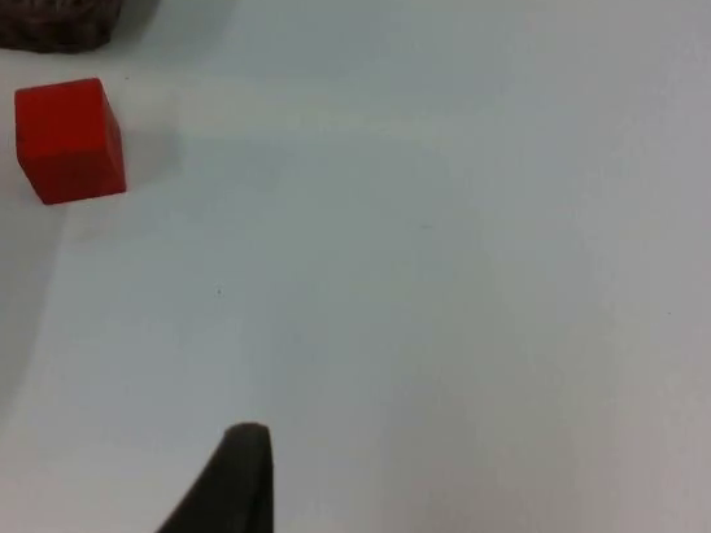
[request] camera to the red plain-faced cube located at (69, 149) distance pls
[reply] About 42.1 centimeters.
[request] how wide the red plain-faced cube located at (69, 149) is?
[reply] About 6.1 centimeters.
